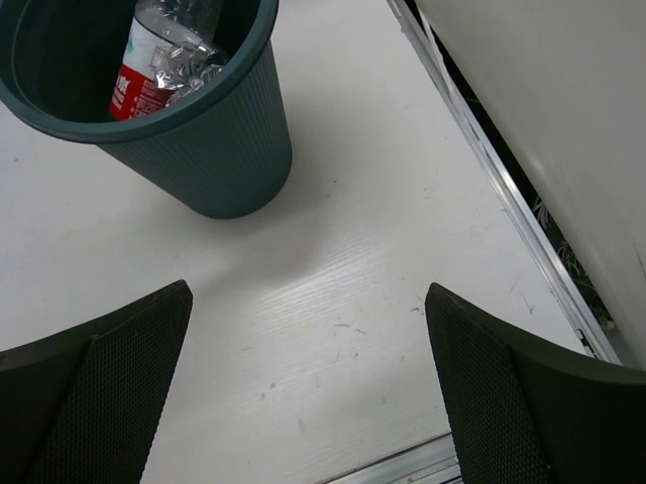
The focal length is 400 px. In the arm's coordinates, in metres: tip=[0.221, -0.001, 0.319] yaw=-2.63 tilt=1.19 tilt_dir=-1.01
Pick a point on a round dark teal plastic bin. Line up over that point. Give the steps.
Round dark teal plastic bin: at (216, 148)
Going straight down, the gripper lands at: (349, 344)
Offset right in the picture: about -0.100 m
Offset up in the picture: about 0.149 m
Picture right, in the arm's axes = (cos(yaw), sin(yaw)) = (cos(-2.63), sin(-2.63)) = (-0.872, -0.490)
Picture up, in the arm's axes = (-sin(yaw), cos(yaw)) = (0.490, -0.872)
Move = offset right * picture right + offset up * picture up = -0.100 * (-0.872, -0.490) + 0.149 * (0.490, -0.872) = (0.160, -0.081) m
Target = tip + move = (0.221, -0.001) + (0.160, -0.081) = (0.381, -0.082) m
Length of the move = sqrt(0.160^2 + (-0.081)^2) = 0.179 m
Already lined up (within 0.02 m)? 0.179 >= 0.02, so no
